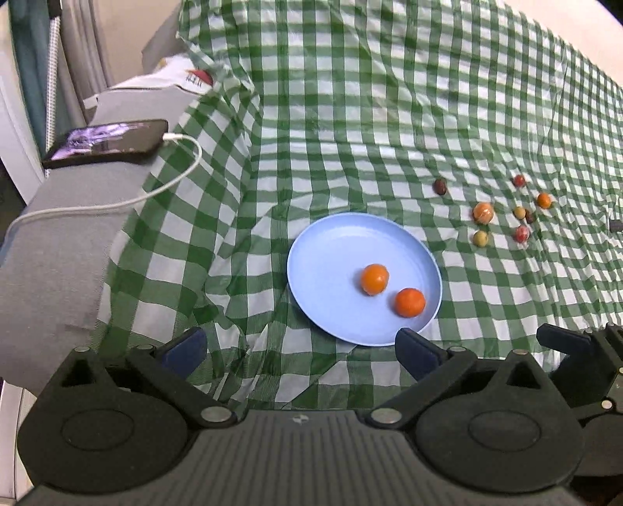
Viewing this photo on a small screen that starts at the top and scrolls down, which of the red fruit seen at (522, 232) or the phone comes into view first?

The phone.

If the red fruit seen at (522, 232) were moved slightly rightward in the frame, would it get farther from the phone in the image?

Yes.

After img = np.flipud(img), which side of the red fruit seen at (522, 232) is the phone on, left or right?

Left.

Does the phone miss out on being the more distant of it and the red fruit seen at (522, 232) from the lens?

Yes.

